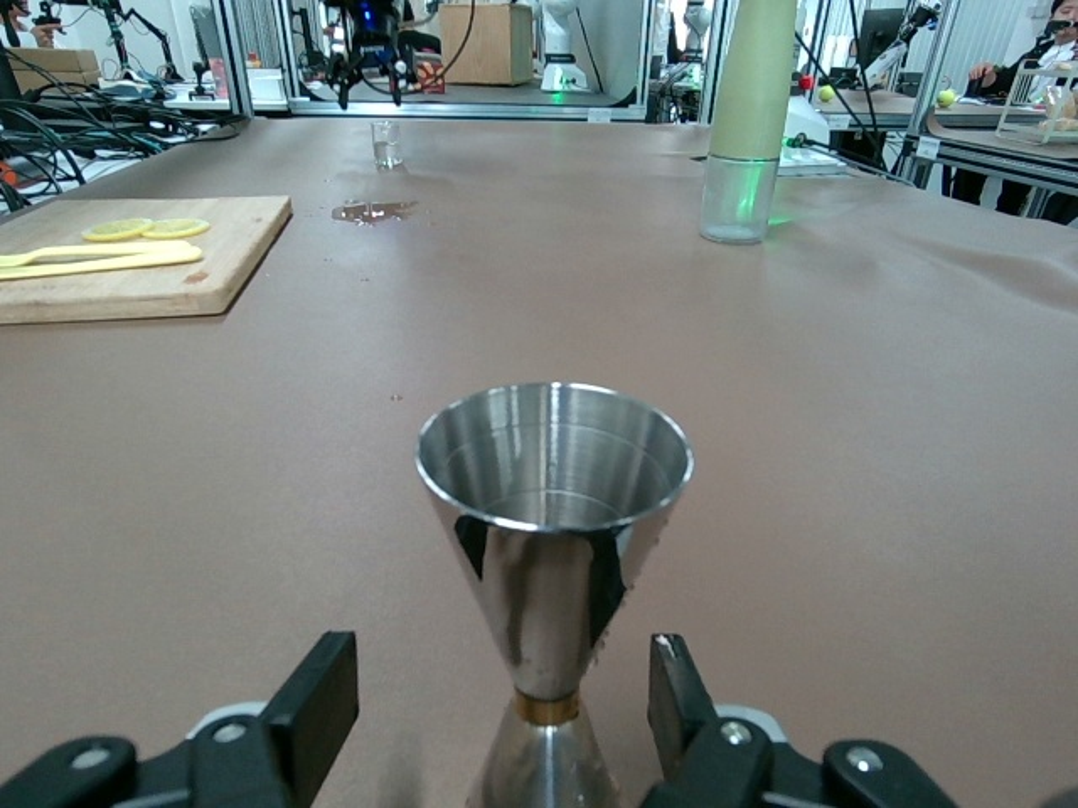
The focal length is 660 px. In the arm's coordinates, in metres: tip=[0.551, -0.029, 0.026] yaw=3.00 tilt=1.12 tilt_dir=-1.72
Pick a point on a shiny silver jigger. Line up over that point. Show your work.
Shiny silver jigger: at (556, 504)
Going straight down, the gripper lands at: (503, 657)
Offset right in the image ≈ 0.013 m
Offset up in the image ≈ -0.009 m (as if seen from straight overhead; perspective puts the point's pixel above the landing spot)
Image right, in the arm's axes = (cos(yaw), sin(yaw)) = (cos(3.00), sin(3.00)) = (-0.990, 0.141)
Image up, in the arm's axes = (-sin(yaw), cos(yaw)) = (-0.141, -0.990)
Move = offset right * image right + offset up * image up = 0.013 * (-0.990, 0.141) + (-0.009) * (-0.141, -0.990) = (-0.012, 0.011) m
Target = tip + move = (0.551, -0.029) + (-0.012, 0.011) = (0.539, -0.018) m
Distance to move = sqrt((-0.012)^2 + 0.011^2) = 0.016 m
Lined up already (within 0.02 m)? 0.016 < 0.02, so yes
